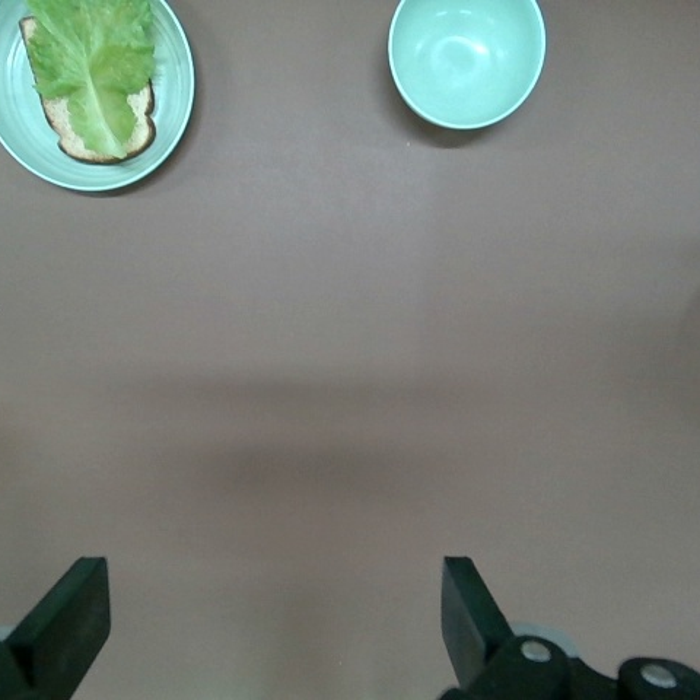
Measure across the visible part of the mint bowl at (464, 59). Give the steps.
True size ≈ 13.3 cm
Opposite edges: (390, 65), (543, 65)
Size in pixels = 543 - 390 = 153 px
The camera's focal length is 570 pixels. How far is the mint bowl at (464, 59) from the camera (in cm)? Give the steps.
Depth = focal length × true size / size in pixels = 570 × 13.3 / 153 = 49.5 cm
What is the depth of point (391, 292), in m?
0.567
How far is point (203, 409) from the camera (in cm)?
58.9
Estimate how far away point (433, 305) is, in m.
0.569
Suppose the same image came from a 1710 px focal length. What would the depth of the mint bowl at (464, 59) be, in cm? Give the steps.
Depth = focal length × true size / size in pixels = 1710 × 13.3 / 153 = 148.6 cm
